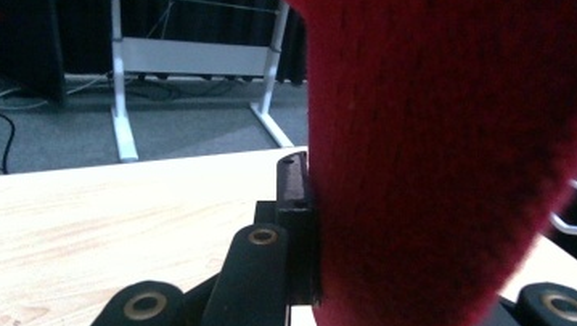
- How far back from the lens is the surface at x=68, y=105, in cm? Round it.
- 160cm
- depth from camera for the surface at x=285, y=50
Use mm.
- 2213mm
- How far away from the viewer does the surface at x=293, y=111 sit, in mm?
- 2081mm
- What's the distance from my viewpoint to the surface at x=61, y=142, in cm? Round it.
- 138cm
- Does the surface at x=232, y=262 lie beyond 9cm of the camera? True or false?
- false
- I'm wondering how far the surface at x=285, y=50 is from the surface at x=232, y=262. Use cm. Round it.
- 227cm
